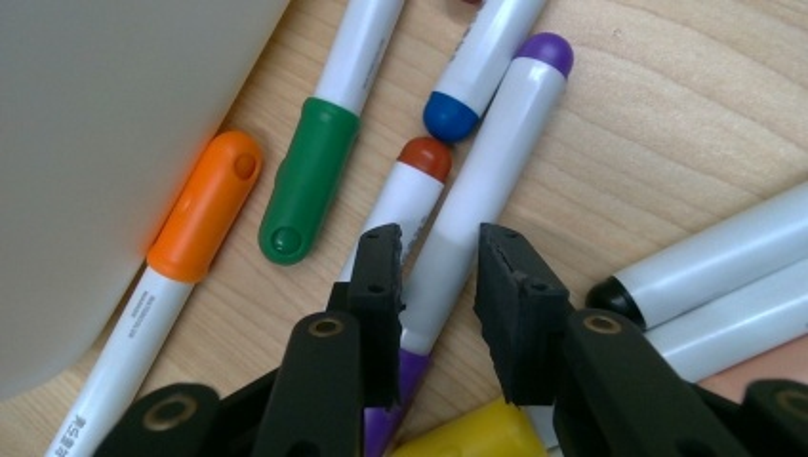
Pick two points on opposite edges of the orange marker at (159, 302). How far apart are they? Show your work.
True size: about 1.3 cm
Edge pixels: (136, 290), (178, 312)
Size in pixels = sqrt((178 - 136)^2 + (312 - 290)^2) = 47 px
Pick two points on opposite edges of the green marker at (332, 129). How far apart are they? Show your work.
True size: about 1.6 cm
Edge pixels: (301, 118), (355, 137)
Size in pixels = sqrt((355 - 301)^2 + (137 - 118)^2) = 57 px
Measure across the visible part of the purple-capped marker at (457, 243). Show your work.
True size: about 1.3 cm
Edge pixels: (431, 230), (475, 252)
Size in pixels = sqrt((475 - 431)^2 + (252 - 230)^2) = 49 px
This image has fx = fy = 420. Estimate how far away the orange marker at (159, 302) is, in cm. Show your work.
Depth = focal length * true size / size in pixels = 420 * 1.3 / 47 = 11.6 cm
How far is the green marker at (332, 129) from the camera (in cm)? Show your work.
Depth = focal length * true size / size in pixels = 420 * 1.6 / 57 = 11.8 cm
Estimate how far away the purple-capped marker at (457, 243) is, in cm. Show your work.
Depth = focal length * true size / size in pixels = 420 * 1.3 / 49 = 11.1 cm
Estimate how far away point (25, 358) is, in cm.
11.1
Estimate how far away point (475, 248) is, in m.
0.113
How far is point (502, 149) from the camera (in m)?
0.108
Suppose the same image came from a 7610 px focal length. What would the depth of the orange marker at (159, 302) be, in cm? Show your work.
Depth = focal length * true size / size in pixels = 7610 * 1.3 / 47 = 210.5 cm
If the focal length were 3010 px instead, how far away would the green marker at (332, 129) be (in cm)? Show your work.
Depth = focal length * true size / size in pixels = 3010 * 1.6 / 57 = 84.5 cm
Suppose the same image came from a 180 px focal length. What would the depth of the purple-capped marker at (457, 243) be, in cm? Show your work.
Depth = focal length * true size / size in pixels = 180 * 1.3 / 49 = 4.8 cm
